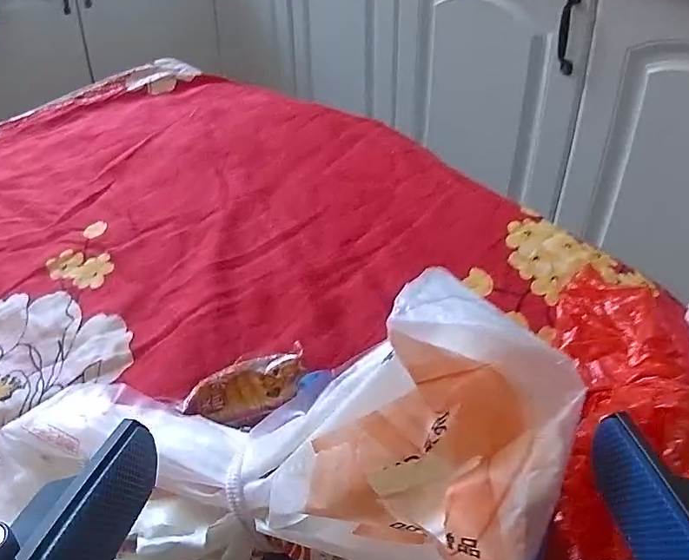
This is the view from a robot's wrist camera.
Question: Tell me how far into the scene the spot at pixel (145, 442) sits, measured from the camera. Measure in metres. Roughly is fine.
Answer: I'd say 0.10 m.

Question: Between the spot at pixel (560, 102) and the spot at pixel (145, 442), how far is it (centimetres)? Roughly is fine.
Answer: Looks like 75 cm.

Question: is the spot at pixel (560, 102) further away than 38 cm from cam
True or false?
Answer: True.

